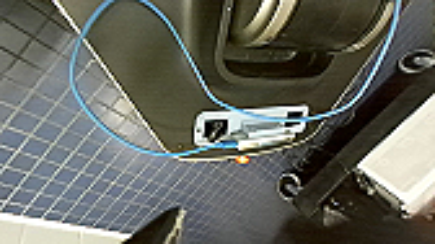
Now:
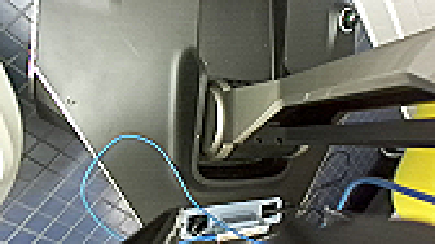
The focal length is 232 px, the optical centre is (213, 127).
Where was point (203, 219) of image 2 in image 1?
[222, 124]
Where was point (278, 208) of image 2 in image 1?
[303, 117]
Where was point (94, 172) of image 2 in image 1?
[82, 66]
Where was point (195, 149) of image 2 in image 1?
[222, 29]
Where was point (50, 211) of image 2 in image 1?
[35, 110]
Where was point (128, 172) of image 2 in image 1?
[127, 58]
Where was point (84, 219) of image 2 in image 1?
[76, 120]
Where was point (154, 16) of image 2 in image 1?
out of view
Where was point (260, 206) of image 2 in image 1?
[286, 113]
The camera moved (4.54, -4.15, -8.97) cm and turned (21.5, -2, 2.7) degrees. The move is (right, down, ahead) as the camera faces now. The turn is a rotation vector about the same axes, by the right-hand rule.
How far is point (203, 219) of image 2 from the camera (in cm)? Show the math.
Same point in image 1: (222, 124)
Lens distortion: small
Without the rotation = (222, 124) rotated by (-21.5, 2, -2.7) degrees = (233, 214)
Disparity in x = 233 − 203 = 30 px
Pixels from centre = 233 − 213 = 20 px
Depth = (focal length × move right − pixels from centre × move ahead) / disparity = (232 × 4.54 − 20 × (-8.97)) / 30 = (1053.28 − (-179.4)) / 30 = 1232.68 / 30 = 41.1 cm
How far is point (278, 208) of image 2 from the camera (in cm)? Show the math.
Same point in image 1: (303, 117)
Lens distortion: small
Without the rotation = (303, 117) rotated by (-21.5, 2, -2.7) degrees = (319, 203)
Disparity in x = 319 − 278 = 41 px
Pixels from centre = 319 − 213 = 106 px
Depth = (focal length × move right − pixels from centre × move ahead) / disparity = (232 × 4.54 − 106 × (-8.97)) / 41 = (1053.28 − (-950.82)) / 41 = 2004.1 / 41 = 48.9 cm
